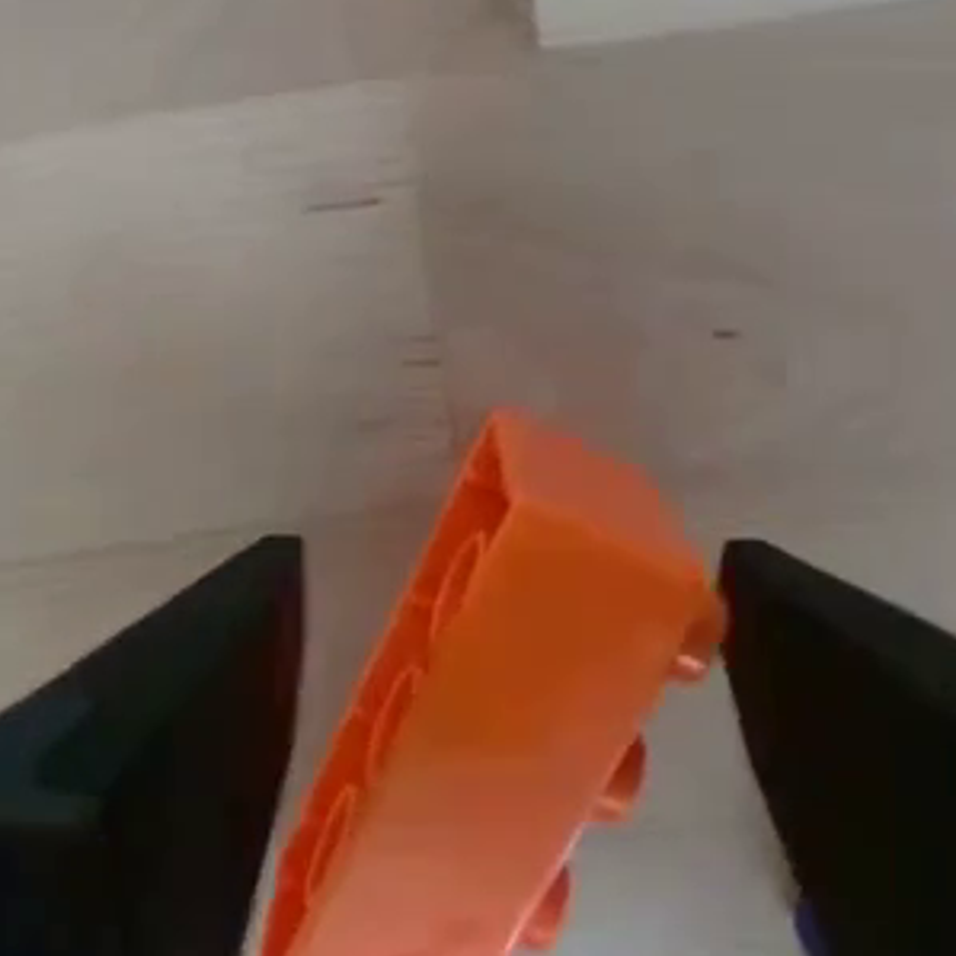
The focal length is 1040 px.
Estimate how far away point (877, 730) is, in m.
0.074
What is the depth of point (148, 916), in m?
0.061
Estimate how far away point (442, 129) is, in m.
0.113
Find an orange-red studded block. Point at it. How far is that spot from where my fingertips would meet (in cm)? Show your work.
Where the fingertips would meet: pixel (525, 568), depth ≈ 10.9 cm
Orange-red studded block: pixel (561, 609), depth ≈ 8.0 cm
Forward = object depth − fingertip depth = 8.0 − 10.9 = -2.9 cm
Right of the fingertips ≈ 0.0 cm
Down from the fingertips ≈ -0.2 cm
Distance = √(forward² + right² + down²) = √((-2.9)² + 0.0² + (-0.2)²) = 2.9 cm
